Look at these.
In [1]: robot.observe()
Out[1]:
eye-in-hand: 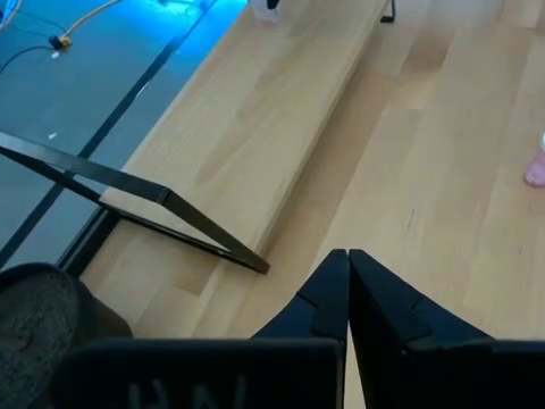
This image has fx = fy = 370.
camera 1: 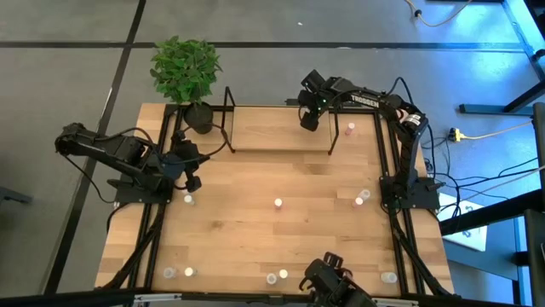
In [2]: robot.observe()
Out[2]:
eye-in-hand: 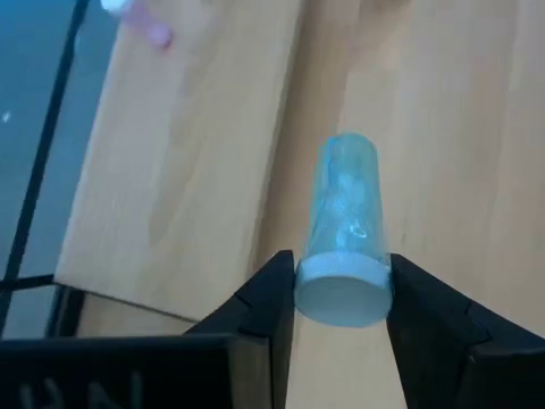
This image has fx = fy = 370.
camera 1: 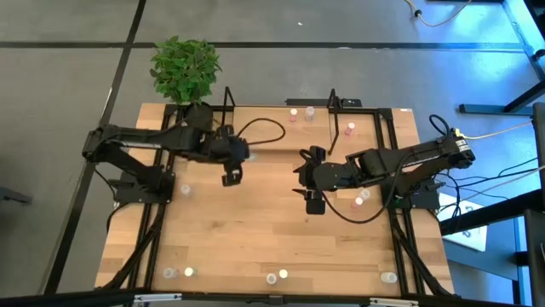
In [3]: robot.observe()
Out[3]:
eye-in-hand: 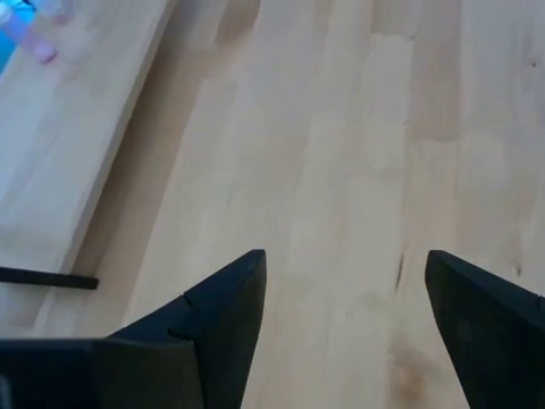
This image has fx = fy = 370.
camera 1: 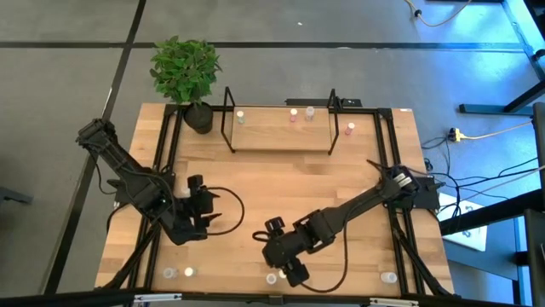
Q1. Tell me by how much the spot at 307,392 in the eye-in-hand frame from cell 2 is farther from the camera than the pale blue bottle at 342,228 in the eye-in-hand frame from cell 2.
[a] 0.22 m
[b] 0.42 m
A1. [a] 0.22 m

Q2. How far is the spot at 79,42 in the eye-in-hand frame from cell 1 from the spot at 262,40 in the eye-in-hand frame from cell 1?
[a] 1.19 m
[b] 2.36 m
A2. [b] 2.36 m

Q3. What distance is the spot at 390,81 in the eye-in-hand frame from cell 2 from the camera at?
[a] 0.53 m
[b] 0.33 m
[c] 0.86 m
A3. [b] 0.33 m

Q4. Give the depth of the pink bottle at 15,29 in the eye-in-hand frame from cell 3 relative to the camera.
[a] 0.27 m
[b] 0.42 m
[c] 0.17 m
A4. [b] 0.42 m

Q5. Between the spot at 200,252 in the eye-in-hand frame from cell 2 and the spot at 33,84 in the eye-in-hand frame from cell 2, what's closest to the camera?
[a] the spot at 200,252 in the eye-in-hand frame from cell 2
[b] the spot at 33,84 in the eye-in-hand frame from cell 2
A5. [a] the spot at 200,252 in the eye-in-hand frame from cell 2

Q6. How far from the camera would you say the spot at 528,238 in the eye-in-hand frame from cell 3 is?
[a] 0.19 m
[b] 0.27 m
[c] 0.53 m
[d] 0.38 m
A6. [b] 0.27 m

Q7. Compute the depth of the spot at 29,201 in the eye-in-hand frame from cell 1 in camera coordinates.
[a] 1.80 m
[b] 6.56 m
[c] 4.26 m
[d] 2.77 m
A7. [a] 1.80 m

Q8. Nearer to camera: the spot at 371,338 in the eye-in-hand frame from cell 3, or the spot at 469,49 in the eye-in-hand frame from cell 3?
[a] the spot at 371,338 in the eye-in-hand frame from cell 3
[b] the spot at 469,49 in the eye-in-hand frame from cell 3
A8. [a] the spot at 371,338 in the eye-in-hand frame from cell 3

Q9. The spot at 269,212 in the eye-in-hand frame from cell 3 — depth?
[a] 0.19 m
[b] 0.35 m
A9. [b] 0.35 m

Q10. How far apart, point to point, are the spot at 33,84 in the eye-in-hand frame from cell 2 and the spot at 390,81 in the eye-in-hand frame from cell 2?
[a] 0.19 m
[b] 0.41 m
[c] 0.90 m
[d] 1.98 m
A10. [d] 1.98 m

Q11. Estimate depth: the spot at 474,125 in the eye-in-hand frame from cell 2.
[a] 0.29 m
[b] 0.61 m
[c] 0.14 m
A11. [a] 0.29 m

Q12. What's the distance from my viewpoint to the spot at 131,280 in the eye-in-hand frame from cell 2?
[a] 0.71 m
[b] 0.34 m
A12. [b] 0.34 m

